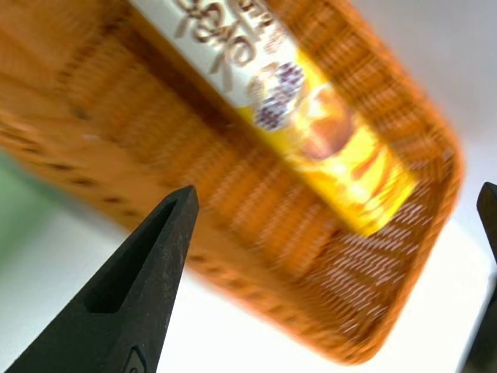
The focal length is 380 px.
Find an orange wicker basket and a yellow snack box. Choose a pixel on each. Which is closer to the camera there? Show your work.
Orange wicker basket: pixel (290, 246), depth ≈ 30.6 cm
Yellow snack box: pixel (301, 111), depth ≈ 23.6 cm
Compare the depths: 23.6 < 30.6
Closer: yellow snack box
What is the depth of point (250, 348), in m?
0.30
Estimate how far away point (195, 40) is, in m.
0.21
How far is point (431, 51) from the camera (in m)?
0.27
